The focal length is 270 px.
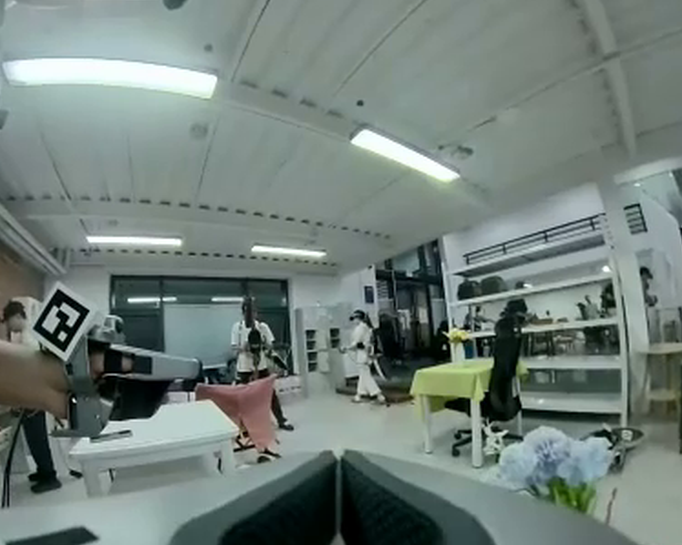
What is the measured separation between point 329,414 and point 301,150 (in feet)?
10.848

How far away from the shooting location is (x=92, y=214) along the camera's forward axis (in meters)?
2.579

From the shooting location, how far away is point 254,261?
5337 mm

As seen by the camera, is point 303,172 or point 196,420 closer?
point 196,420

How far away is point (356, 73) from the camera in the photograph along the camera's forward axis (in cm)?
178.0

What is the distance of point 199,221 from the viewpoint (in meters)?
3.292

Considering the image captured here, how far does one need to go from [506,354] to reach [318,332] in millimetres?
3925

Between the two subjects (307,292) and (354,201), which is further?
(307,292)

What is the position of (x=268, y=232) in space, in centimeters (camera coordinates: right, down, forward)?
(-101.7, -58.3, 388.1)

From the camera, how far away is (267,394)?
1.935 meters

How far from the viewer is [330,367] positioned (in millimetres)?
5263

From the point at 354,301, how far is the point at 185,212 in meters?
3.712

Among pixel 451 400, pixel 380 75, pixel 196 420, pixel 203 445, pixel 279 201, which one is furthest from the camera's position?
pixel 279 201

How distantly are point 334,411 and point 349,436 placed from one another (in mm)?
1160

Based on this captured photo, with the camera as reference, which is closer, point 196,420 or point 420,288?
point 196,420

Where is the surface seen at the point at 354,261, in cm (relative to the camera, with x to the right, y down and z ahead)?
(26.4, -21.4, 532.9)

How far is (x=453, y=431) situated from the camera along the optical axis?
7.898 feet

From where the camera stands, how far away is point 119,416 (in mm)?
252

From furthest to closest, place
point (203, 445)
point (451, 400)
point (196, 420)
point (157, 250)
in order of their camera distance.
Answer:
point (157, 250) > point (451, 400) > point (196, 420) > point (203, 445)

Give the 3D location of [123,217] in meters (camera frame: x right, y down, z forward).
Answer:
(-2.545, -0.727, 2.783)

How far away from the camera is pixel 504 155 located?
270.0 cm

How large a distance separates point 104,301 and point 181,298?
1.367 meters

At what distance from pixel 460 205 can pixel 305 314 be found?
3.358 meters
